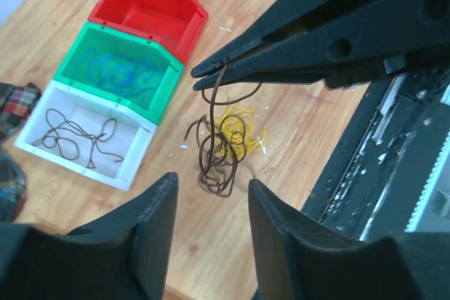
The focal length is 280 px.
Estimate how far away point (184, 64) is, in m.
0.51
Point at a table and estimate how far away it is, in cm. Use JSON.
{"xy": [310, 117], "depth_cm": 50.8}
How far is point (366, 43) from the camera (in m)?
0.11
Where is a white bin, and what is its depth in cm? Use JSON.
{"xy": [137, 153], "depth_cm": 46.2}
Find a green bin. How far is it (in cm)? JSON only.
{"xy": [163, 94], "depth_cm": 48.7}
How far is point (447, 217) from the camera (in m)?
0.45
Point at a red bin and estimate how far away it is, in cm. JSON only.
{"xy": [189, 32], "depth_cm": 51.4}
